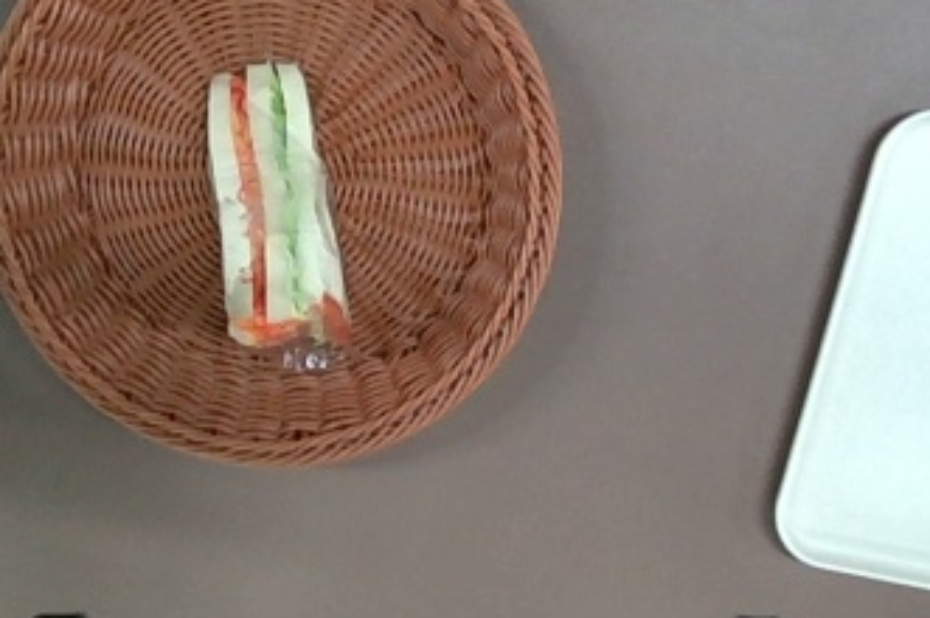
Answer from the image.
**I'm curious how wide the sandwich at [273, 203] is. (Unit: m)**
0.052

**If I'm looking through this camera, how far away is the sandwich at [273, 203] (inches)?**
19.9

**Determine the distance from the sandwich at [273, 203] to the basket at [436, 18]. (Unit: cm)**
13.2

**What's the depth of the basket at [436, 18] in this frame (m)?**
0.555

